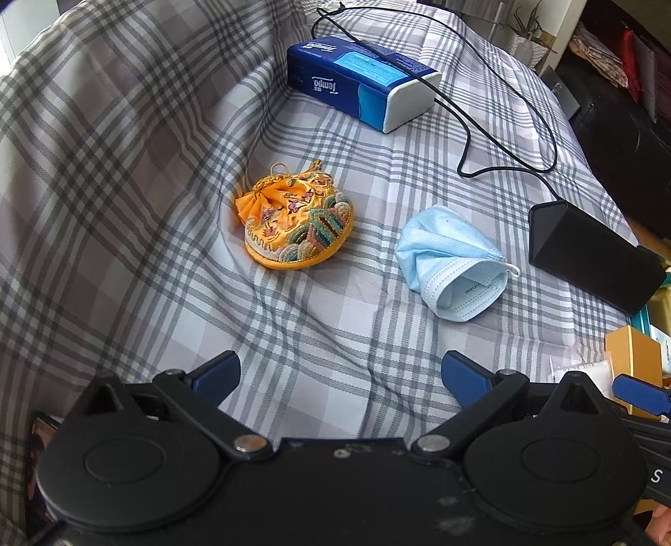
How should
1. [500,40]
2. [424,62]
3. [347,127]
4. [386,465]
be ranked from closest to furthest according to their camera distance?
[386,465] < [347,127] < [424,62] < [500,40]

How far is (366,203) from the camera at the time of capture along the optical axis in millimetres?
266

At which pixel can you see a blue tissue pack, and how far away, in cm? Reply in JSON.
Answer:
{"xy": [361, 82], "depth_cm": 27.3}

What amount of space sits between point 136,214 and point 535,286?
0.33 m

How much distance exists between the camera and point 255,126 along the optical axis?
250 millimetres

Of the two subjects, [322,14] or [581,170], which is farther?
[322,14]

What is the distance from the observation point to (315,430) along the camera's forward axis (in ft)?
0.60

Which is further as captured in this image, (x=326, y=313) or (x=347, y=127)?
(x=347, y=127)

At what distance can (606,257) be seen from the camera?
0.21m

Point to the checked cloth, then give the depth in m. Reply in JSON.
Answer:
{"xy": [126, 177], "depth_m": 0.165}

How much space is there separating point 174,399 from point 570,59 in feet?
4.83

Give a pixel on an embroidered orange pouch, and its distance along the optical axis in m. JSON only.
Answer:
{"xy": [296, 221], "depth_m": 0.196}

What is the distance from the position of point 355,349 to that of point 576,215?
0.695 ft

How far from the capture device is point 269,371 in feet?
0.65

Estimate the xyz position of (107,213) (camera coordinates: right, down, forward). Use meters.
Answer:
(-0.155, -0.041, 0.160)

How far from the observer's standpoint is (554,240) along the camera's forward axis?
0.742ft

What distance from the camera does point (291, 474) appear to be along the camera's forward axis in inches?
2.06

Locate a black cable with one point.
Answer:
[483,130]

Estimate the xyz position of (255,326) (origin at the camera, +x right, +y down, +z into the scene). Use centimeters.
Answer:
(-6.2, 3.5, 21.2)

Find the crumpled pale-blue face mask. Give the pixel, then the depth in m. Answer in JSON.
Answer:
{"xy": [451, 263], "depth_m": 0.203}

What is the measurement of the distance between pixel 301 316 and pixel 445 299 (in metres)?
0.10

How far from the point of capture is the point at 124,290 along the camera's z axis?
0.609 ft
